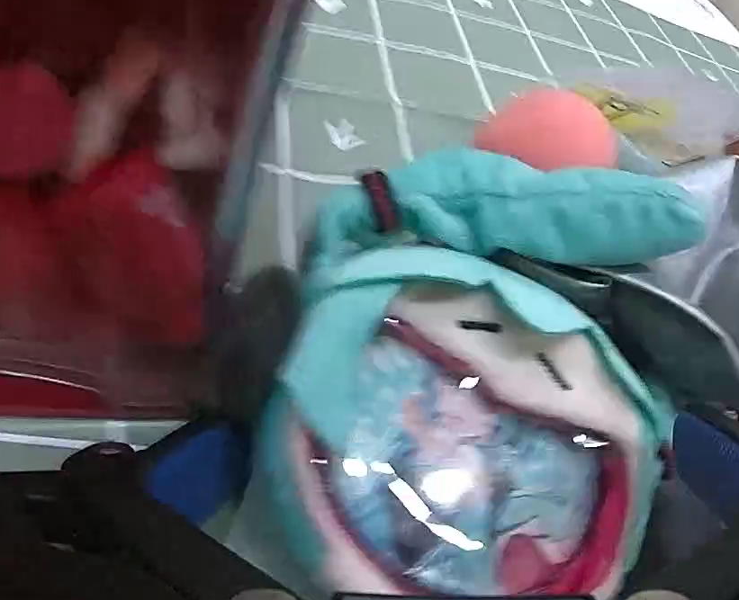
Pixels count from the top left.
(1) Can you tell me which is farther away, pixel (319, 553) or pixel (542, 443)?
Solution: pixel (542, 443)
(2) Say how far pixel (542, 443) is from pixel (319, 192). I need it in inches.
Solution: approx. 4.7 inches
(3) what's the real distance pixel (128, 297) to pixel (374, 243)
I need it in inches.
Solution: approx. 2.2 inches
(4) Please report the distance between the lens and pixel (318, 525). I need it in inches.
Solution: approx. 4.4 inches
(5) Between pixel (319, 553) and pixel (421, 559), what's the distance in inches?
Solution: approx. 0.7 inches
